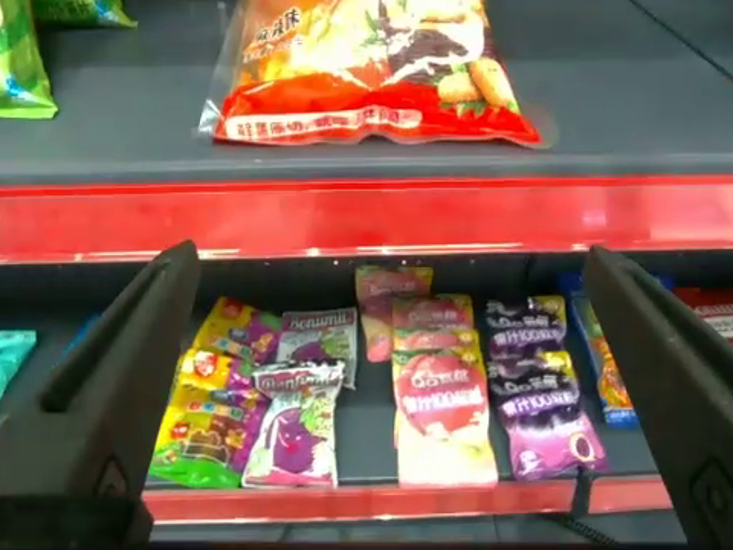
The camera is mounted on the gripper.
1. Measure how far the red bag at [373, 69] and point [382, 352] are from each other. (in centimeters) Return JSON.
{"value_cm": 44.9}
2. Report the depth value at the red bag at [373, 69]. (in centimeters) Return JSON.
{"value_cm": 26.1}
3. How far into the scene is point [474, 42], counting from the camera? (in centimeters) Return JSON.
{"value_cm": 26.2}
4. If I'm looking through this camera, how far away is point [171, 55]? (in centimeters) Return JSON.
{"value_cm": 36.6}
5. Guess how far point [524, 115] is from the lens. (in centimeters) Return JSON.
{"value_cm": 30.1}
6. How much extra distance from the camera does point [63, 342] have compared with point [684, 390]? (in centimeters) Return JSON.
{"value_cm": 57.5}
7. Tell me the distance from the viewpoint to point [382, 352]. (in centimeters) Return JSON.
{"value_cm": 66.0}
